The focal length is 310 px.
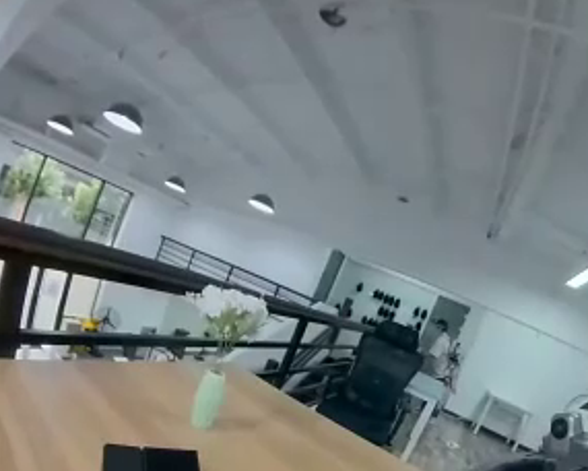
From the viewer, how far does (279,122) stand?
5105 mm

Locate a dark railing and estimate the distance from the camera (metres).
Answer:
[110, 257], 0.757 metres

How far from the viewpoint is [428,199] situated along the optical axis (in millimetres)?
5089

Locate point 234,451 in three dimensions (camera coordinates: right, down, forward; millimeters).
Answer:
(-135, 408, 513)

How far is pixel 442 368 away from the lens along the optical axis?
14.605 ft

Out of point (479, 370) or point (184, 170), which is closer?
point (479, 370)

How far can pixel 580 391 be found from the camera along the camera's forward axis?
10.736 ft

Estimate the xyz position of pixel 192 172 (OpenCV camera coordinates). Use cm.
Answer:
(-225.9, -145.9, 731.4)

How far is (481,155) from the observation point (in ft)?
11.530

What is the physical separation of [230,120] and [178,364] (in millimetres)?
5212

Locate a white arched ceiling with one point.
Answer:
(417, 17)

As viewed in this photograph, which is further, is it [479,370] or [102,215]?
[102,215]

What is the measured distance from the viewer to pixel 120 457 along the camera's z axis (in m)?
0.282

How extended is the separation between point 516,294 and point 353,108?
12.883 feet

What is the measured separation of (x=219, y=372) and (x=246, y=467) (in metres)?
0.201

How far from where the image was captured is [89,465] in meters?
0.339

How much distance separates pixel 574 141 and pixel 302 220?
4645mm

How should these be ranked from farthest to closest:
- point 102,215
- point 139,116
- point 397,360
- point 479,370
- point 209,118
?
point 102,215 → point 209,118 → point 479,370 → point 139,116 → point 397,360

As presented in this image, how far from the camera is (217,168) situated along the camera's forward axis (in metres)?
7.144
